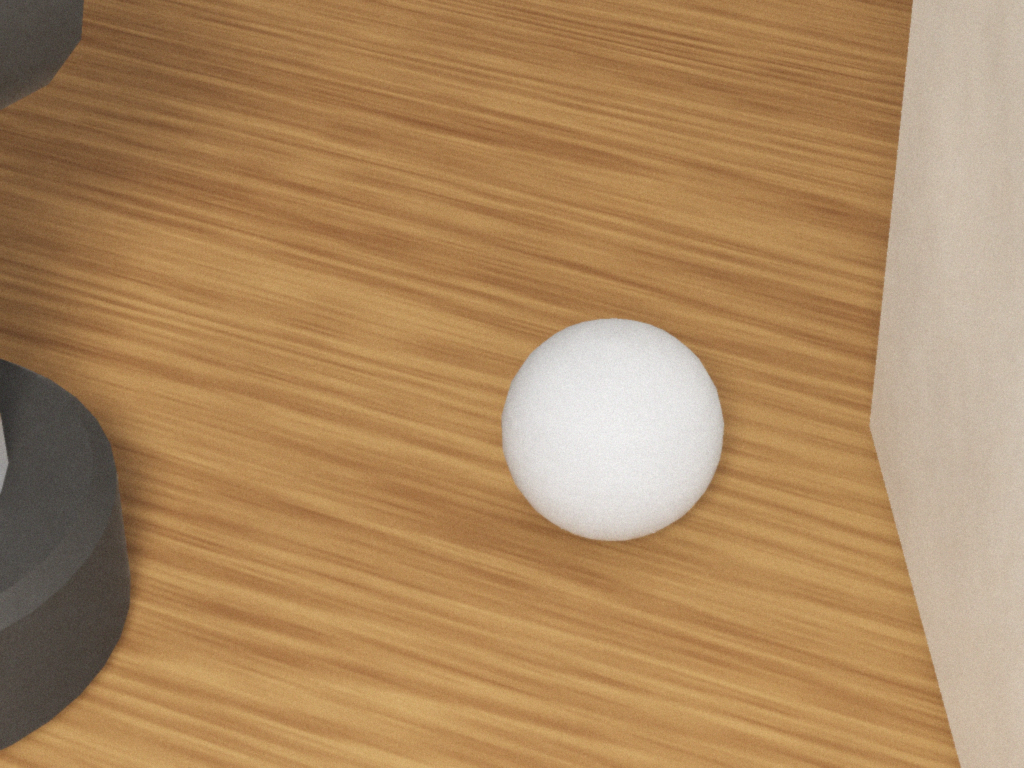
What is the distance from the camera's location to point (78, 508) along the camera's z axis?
46.4cm

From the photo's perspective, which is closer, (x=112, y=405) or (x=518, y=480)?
(x=518, y=480)

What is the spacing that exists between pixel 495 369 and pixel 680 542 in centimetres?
6.8

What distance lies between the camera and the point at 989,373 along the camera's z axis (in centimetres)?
42.2

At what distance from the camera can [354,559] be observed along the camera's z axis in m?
0.505

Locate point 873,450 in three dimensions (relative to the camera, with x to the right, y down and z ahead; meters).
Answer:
(0.075, 0.014, 0.531)

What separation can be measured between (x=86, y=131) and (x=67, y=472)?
7.05 inches

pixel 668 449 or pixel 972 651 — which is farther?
pixel 668 449

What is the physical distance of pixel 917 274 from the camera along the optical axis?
478 mm

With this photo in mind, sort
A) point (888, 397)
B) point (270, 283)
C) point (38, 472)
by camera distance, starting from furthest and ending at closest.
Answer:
point (270, 283), point (888, 397), point (38, 472)

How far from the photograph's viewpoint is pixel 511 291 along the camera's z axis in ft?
1.890

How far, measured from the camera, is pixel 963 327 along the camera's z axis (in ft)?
1.445

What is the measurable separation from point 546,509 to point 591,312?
0.087 meters

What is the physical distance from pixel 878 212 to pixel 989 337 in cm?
18.3

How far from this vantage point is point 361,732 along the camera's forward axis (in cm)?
46.7

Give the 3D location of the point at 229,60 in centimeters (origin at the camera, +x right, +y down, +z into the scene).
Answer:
(-7.3, -8.3, 65.8)

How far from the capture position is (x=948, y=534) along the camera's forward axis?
0.459 m
